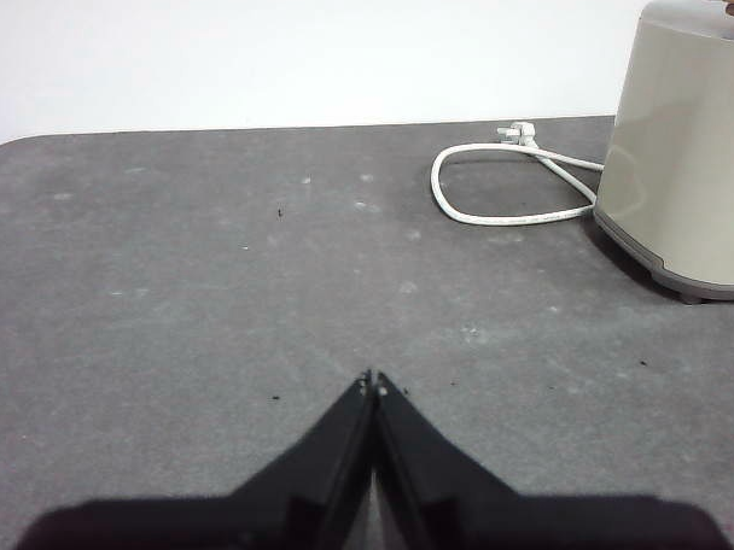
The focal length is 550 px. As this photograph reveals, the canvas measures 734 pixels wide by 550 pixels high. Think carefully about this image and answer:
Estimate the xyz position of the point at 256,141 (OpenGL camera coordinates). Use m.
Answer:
(-0.139, 0.168, -0.695)

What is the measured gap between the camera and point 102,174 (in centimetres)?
59.7

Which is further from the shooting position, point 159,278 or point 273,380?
point 159,278

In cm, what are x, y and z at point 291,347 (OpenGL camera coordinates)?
(-4.7, -4.6, -34.3)

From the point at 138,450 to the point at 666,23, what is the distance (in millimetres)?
403

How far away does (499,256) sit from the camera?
0.45 m

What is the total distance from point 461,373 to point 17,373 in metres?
0.26

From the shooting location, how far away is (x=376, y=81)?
0.74 meters

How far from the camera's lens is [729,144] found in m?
0.32

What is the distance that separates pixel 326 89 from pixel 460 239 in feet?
1.22

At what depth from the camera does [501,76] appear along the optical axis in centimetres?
76.4

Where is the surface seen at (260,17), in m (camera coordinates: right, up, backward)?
(-0.131, 0.318, -0.682)

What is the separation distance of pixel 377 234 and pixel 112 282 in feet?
0.70

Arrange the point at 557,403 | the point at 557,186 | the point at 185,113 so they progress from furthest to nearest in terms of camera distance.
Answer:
1. the point at 185,113
2. the point at 557,186
3. the point at 557,403

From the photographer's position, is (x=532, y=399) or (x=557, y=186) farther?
(x=557, y=186)

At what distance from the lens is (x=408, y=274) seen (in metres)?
0.42

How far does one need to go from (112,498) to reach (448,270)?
0.886ft

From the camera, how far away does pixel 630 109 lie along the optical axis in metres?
0.40

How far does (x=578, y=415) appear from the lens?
29.5 cm

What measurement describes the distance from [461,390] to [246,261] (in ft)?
0.69

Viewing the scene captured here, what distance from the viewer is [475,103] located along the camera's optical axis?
30.63 inches

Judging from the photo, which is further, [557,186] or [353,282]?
[557,186]

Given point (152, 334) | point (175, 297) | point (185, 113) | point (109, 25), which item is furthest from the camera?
point (185, 113)
